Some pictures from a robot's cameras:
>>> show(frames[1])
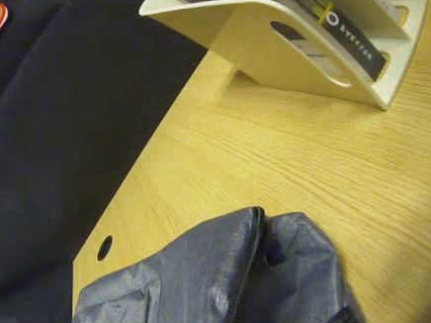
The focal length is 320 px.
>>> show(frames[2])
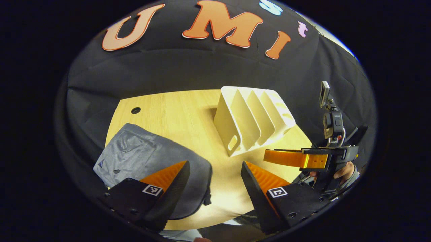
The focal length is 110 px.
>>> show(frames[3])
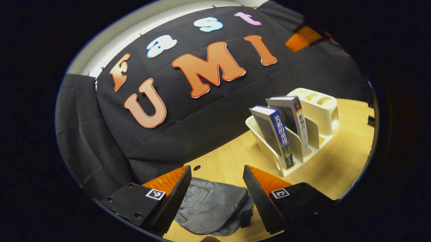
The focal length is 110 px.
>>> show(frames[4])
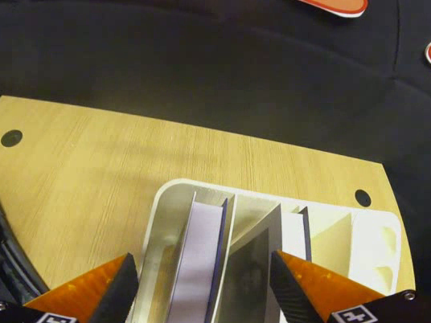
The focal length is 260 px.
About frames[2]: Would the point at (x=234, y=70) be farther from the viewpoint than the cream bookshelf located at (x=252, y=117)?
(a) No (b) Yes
(b)
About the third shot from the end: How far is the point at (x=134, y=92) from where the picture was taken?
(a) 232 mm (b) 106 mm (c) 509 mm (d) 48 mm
(c)
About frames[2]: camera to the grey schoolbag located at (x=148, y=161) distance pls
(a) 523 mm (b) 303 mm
(b)
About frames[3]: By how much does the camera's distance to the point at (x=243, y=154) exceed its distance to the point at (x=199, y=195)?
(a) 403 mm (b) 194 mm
(b)
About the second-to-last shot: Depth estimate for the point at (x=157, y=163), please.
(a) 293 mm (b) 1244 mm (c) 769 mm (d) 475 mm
(c)
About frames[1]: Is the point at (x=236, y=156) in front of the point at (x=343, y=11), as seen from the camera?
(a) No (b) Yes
(a)
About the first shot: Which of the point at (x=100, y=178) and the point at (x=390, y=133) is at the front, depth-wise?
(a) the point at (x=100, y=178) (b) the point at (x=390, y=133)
(b)
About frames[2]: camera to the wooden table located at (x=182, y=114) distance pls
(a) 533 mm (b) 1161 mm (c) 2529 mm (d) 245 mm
(a)
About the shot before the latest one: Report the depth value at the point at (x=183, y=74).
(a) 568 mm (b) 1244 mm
(a)
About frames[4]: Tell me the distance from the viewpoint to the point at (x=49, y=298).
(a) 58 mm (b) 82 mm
(b)
